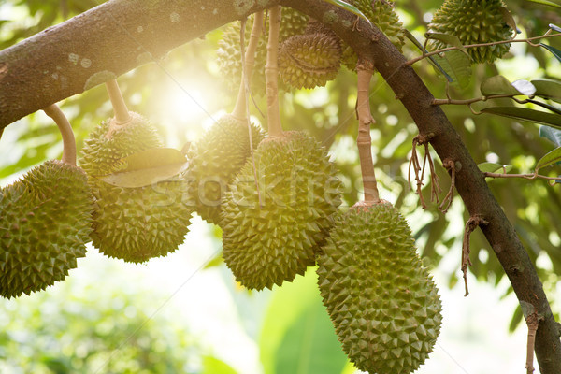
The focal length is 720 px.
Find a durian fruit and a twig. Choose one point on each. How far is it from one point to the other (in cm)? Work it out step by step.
Durian fruit: at (280, 211), depth: about 108.5 cm
Twig: at (483, 45), depth: about 106.2 cm
Gap across the image: about 38.7 cm
Depth gap = 108.5 - 106.2 = 2.3 cm
Straight-line distance = sqrt(gap across the image^2 + depth gap^2) = sqrt(38.7^2 + 2.3^2) = 38.8 cm
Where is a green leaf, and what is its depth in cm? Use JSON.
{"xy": [148, 168], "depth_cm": 108.0}
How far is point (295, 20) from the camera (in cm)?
122.6
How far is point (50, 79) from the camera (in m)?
0.915
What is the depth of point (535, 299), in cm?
107.9
